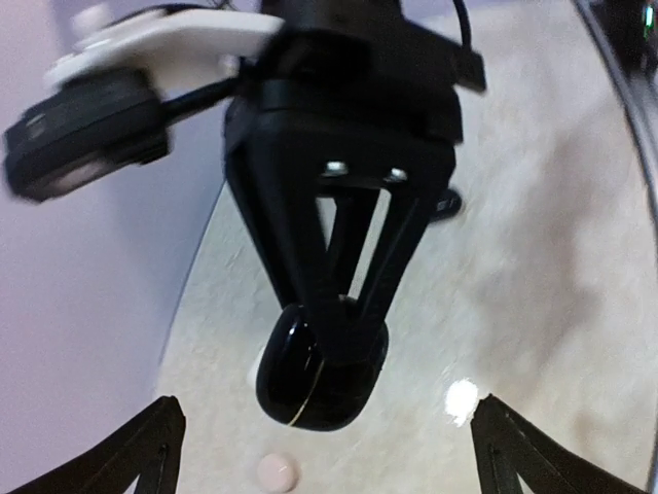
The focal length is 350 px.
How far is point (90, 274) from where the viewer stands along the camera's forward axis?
19.36 inches

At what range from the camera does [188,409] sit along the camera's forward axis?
0.483 meters

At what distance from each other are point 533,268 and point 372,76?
30.6 cm

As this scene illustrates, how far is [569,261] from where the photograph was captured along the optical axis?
0.287 m

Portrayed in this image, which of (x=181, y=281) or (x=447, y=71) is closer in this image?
(x=447, y=71)

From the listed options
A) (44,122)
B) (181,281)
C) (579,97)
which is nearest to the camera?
(44,122)

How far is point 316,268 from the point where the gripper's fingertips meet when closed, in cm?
4.6

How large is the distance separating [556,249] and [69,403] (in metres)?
0.722

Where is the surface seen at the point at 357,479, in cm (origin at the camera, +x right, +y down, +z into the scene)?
(3.2, 24.7, 30.8)

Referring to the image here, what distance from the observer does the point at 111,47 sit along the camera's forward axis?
0.071m

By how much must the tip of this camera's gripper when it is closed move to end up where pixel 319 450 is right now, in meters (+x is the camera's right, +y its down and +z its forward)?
(-0.008, 0.180, 0.253)

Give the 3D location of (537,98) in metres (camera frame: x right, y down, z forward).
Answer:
(0.277, -0.189, 0.377)

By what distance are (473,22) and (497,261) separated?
456 mm

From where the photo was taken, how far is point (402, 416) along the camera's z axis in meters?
0.317

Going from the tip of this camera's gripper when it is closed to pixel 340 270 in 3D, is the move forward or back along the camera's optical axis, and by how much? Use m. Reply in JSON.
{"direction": "forward", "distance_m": 0.049}

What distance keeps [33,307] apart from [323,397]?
0.542 metres

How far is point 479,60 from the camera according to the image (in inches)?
3.58

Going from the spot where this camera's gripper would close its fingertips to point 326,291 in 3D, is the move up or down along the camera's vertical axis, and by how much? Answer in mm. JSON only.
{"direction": "up", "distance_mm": 38}

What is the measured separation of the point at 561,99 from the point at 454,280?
0.280 m

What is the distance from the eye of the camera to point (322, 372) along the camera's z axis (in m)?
0.112

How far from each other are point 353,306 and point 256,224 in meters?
0.046

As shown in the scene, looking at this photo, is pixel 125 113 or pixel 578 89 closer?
pixel 125 113

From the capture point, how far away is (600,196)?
0.288 metres

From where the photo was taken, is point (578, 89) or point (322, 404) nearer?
point (322, 404)

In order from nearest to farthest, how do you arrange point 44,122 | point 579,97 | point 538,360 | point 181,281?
point 44,122 → point 538,360 → point 579,97 → point 181,281

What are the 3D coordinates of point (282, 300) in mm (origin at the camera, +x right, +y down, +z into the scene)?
(-17, 22, 131)

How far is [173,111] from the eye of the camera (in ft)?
0.309
